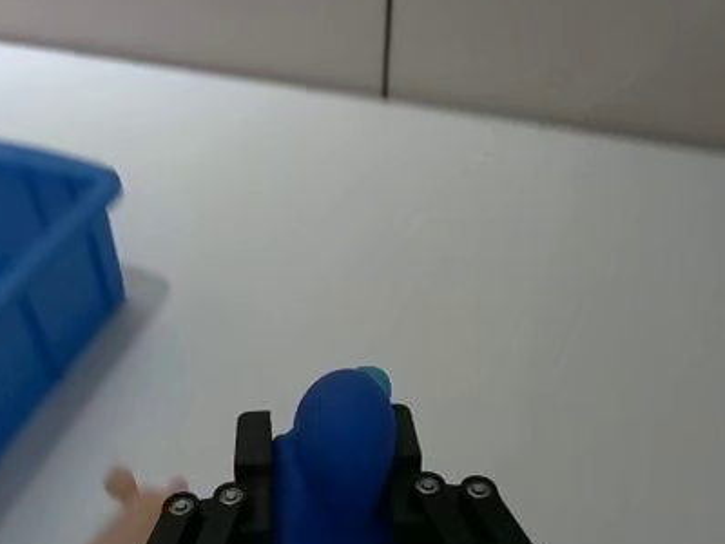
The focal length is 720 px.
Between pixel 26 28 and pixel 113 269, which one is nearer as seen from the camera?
pixel 113 269

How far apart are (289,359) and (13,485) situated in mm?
129

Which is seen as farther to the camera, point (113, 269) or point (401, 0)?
point (401, 0)

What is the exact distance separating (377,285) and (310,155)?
12.7 cm

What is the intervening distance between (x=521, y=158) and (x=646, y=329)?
5.88 inches

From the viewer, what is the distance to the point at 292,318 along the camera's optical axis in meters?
0.36

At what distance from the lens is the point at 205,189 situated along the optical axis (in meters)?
0.43

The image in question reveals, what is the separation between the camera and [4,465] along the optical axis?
0.935ft

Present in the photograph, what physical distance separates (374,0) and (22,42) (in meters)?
0.31

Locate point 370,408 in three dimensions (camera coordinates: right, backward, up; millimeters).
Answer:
(2, -155, -29)

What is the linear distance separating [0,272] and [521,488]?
0.913 feet

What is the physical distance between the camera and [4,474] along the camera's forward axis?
0.926 ft

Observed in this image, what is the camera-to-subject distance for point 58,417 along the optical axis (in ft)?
1.00

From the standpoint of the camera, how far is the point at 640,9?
43.6cm

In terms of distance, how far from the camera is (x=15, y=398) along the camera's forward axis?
28.7 cm

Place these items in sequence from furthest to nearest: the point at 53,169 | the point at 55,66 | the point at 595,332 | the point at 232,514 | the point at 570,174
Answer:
the point at 55,66 > the point at 570,174 > the point at 595,332 > the point at 53,169 > the point at 232,514

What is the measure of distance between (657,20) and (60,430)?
0.40m

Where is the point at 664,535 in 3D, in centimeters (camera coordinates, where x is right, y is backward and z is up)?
(11.3, -28.1, -10.0)

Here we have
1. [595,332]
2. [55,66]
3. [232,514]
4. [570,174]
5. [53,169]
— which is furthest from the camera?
[55,66]

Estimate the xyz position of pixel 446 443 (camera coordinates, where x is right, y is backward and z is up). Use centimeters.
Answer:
(3.5, -30.7, -7.2)

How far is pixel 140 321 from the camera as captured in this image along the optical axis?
34.9cm

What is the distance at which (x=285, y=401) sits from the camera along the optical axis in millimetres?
319

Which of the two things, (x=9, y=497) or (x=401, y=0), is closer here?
(x=9, y=497)
